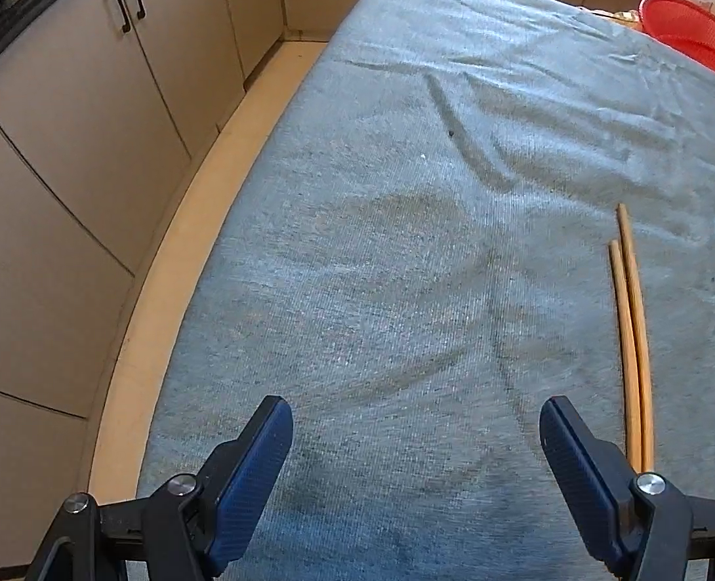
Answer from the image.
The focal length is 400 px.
Is the spot at (521, 367) more in the foreground than the spot at (426, 24)?
(A) No
(B) Yes
B

Work out how far the spot at (372, 365) is from the camera's viewpoint.
(A) 1.7 inches
(B) 2.7 inches
(C) 7.0 inches
(D) 4.4 inches
C

Camera distance of the spot at (105, 164)?
(A) 9.7 inches
(B) 29.5 inches
(C) 17.0 inches
B

Is it the case that the spot at (139, 244) lies farther from the camera than the spot at (321, 172)?
(A) Yes
(B) No
A

Does the gap between the lens and the spot at (302, 136) exceed 20 inches?
(A) No
(B) Yes
A

Taking depth into account, what's the distance between the spot at (105, 164) and the spot at (521, 367)?
(A) 125.6 inches
(B) 67.7 inches
(C) 36.5 inches
C

What's the distance between the spot at (372, 365) and the spot at (139, 244)?
(A) 39.2 inches
(B) 73.2 inches
(C) 136.7 inches
A

